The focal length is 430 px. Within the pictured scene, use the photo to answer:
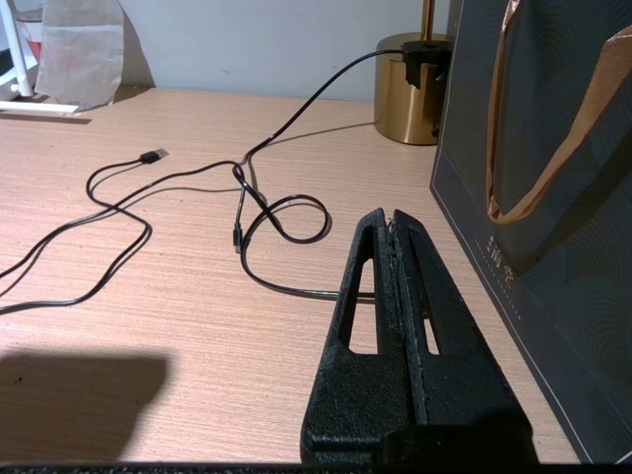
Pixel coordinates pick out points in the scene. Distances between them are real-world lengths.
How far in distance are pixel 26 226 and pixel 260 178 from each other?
243 millimetres

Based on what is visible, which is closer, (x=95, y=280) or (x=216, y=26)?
(x=95, y=280)

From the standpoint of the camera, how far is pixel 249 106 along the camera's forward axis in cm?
64.9

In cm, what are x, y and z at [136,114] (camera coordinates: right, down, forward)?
(-25.7, -17.7, 63.5)

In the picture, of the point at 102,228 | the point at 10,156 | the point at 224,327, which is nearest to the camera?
the point at 224,327

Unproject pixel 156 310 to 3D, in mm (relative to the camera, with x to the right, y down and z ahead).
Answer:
(-134, 62, 372)

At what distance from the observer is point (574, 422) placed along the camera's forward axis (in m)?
0.275

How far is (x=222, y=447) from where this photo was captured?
0.927 feet

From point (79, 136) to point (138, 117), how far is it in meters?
0.081

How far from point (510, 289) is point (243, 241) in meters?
0.254

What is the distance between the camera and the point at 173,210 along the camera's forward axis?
18.56 inches

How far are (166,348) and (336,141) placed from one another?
348mm

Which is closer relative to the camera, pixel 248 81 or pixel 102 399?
pixel 102 399

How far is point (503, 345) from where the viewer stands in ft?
1.116

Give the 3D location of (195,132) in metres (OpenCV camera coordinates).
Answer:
(-0.162, -0.142, 0.593)

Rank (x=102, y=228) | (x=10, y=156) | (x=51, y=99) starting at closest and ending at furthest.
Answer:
1. (x=102, y=228)
2. (x=10, y=156)
3. (x=51, y=99)

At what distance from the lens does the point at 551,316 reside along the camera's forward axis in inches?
11.43

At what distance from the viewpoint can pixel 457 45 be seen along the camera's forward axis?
36.4 centimetres

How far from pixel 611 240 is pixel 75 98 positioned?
67.0cm

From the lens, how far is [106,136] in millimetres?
588

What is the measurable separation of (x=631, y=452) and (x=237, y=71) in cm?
65.4

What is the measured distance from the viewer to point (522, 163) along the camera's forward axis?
28.6cm

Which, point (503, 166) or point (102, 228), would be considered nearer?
point (503, 166)
